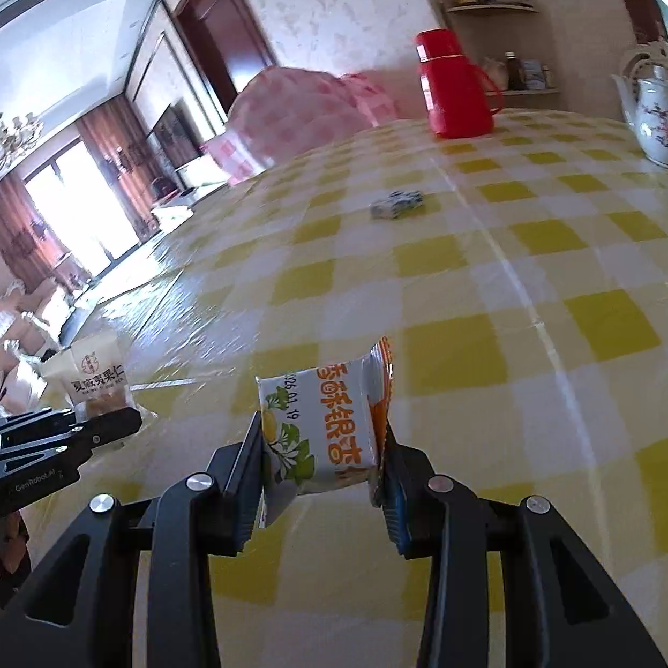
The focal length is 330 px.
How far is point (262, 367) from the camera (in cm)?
22.9
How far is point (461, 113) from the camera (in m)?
0.476
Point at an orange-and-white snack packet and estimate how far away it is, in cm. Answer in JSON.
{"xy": [324, 417], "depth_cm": 9.7}
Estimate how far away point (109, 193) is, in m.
3.913
